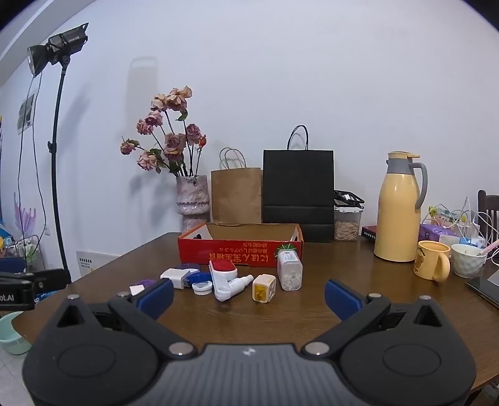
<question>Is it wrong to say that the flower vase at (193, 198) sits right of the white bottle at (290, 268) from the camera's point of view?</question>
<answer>yes</answer>
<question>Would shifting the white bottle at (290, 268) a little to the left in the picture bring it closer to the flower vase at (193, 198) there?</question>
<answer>yes</answer>
